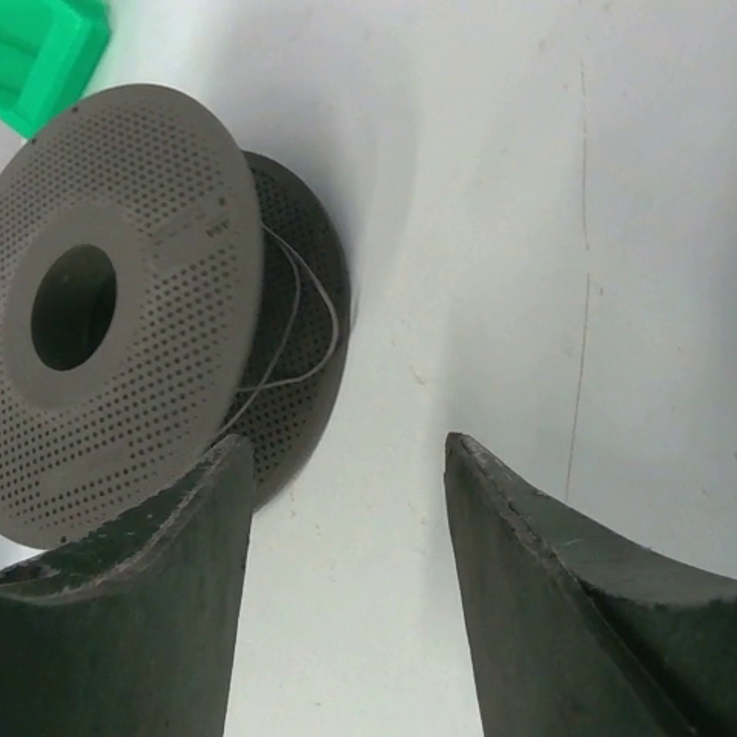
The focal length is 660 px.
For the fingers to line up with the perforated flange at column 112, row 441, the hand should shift 3 inches to the left.
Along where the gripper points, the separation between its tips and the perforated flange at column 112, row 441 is 2 inches.
